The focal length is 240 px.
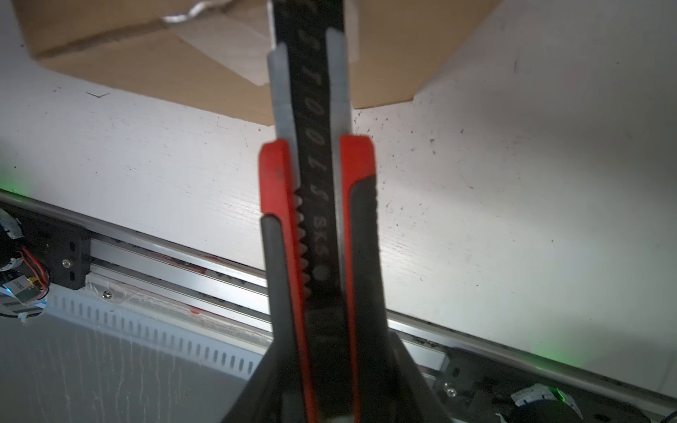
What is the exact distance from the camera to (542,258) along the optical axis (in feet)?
0.718

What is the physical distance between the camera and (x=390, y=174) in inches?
8.60

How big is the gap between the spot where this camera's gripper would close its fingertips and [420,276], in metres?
0.165

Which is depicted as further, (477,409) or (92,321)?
(92,321)

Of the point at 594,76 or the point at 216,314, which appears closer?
the point at 594,76

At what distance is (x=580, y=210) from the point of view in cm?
20.7

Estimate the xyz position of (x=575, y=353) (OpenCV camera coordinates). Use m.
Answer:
(0.236, 0.135, 0.234)

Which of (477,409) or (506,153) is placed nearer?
(506,153)

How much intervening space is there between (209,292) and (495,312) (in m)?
0.302

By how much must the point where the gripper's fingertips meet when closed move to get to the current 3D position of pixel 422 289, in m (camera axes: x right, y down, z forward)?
(0.086, 0.026, 0.144)

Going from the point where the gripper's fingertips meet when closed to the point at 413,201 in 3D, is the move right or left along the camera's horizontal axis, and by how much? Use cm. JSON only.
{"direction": "right", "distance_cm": 7.2}

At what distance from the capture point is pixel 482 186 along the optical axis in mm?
212

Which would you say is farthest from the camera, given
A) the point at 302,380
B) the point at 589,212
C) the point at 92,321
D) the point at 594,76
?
the point at 92,321

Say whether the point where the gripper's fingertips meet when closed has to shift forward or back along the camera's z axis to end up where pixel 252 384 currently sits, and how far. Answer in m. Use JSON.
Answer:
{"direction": "back", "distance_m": 0.037}

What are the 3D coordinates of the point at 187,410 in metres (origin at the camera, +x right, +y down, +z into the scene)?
(-0.194, 0.244, 0.305)

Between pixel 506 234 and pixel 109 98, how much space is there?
40.1 centimetres

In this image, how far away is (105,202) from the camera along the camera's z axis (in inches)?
10.19

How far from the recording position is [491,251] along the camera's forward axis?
0.223 metres

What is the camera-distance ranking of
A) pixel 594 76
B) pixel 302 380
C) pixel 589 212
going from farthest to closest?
pixel 589 212 > pixel 594 76 > pixel 302 380

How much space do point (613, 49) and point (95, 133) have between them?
0.466 metres

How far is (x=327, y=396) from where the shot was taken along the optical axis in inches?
2.57

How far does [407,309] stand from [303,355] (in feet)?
0.685

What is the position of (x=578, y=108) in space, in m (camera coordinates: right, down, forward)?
(0.195, -0.075, 0.191)

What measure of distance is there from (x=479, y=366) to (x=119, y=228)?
1.338ft

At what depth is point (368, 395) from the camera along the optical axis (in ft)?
0.203

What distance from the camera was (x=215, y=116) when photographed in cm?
22.5

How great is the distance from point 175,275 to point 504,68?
0.372 m
